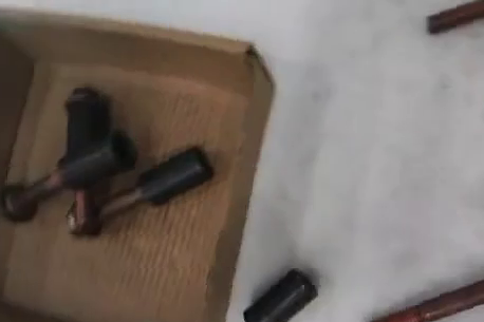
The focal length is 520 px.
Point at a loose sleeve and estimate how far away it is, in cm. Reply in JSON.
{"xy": [280, 302], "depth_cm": 24.5}
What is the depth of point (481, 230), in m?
0.243
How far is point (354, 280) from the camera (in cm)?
25.3
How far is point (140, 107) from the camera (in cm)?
28.5
